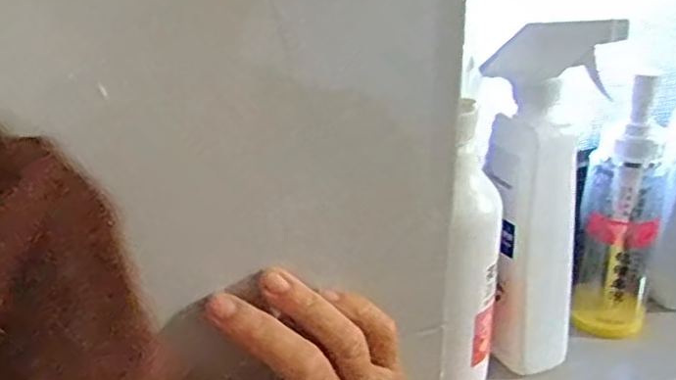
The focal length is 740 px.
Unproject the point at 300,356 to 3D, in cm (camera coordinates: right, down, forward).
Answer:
(-1.6, 7.3, 32.3)

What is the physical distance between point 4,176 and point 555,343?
1.295ft

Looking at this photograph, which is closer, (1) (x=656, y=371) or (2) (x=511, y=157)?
(2) (x=511, y=157)

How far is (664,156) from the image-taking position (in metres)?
0.522

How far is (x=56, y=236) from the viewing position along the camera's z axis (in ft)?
0.868

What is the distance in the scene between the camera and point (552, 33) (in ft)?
1.471

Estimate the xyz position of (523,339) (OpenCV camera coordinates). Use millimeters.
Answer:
(132, 106, 521)

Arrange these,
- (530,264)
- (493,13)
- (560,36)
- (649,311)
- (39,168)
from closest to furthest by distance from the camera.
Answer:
(39,168), (560,36), (530,264), (649,311), (493,13)

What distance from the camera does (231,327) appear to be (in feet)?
1.058

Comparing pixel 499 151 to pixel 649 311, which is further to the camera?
pixel 649 311

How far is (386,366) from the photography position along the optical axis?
358 mm

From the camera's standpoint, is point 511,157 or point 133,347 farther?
point 511,157

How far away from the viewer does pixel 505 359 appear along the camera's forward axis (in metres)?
0.530

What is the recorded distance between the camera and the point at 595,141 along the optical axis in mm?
567

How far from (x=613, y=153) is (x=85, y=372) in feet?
1.285

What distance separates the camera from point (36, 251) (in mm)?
261

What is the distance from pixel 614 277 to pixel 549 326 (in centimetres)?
7.0

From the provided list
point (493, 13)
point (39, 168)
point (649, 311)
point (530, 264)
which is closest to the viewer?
point (39, 168)

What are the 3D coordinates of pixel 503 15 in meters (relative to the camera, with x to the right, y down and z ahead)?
(0.161, -0.170, 0.709)

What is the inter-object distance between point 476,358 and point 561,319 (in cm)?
7.5

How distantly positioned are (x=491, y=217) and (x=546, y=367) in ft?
0.445

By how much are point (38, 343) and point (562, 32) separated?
1.116 ft

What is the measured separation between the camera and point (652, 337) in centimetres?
56.0
